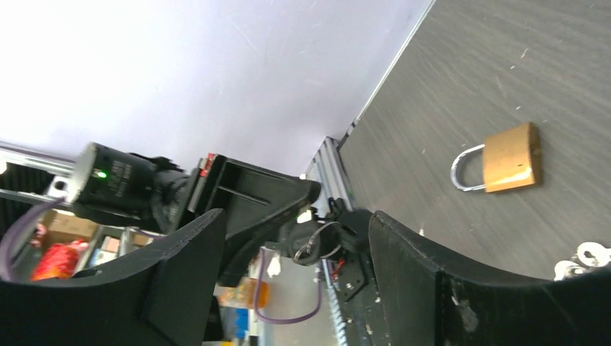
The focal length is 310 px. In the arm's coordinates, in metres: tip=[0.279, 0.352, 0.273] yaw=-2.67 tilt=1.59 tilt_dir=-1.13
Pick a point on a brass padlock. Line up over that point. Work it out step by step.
Brass padlock: pixel (510, 157)
Where the gripper would land: (589, 303)
Gap right in the image ≈ 0.017 m (measured in the arm's xy plane; from this camera angle, the point appears left of the landing spot)
Gap up in the image ≈ 0.136 m
Image right, in the arm's axes = (cos(yaw), sin(yaw)) = (cos(-2.67), sin(-2.67)) = (-0.891, -0.454)
Image up, in the arm's axes = (-sin(yaw), cos(yaw)) = (0.454, -0.891)
Move = gap right · image right + gap up · image up = 0.017 · (-0.891, -0.454) + 0.136 · (0.454, -0.891) = (0.047, -0.129) m
Target = tip + move = (0.279, 0.352) + (0.047, -0.129) = (0.326, 0.223) m
Distance to move = √(0.047² + (-0.129)²) = 0.137 m
Lined up before the move (within 0.02 m)? 0.137 ≥ 0.02, so no
